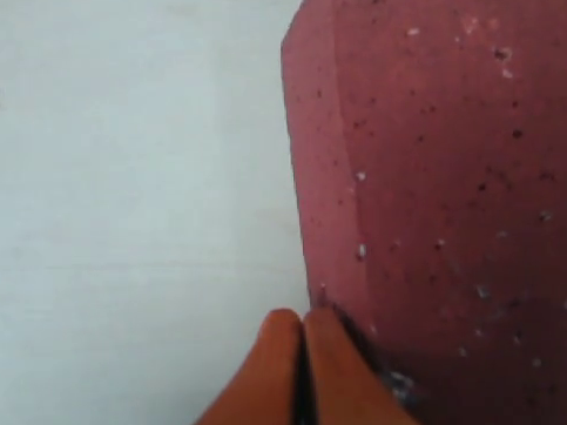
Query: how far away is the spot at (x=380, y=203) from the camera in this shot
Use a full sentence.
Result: The range from the camera to the spot at (x=380, y=203) is 4.0 inches.
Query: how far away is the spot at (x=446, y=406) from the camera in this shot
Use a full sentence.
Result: The range from the camera to the spot at (x=446, y=406) is 3.9 inches.
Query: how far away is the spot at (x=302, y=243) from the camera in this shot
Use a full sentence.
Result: The range from the camera to the spot at (x=302, y=243) is 5.4 inches.
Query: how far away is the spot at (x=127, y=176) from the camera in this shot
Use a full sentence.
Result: The range from the camera to the spot at (x=127, y=176) is 5.7 inches.
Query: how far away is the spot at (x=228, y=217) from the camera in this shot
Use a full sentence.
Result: The range from the camera to the spot at (x=228, y=217) is 5.8 inches.
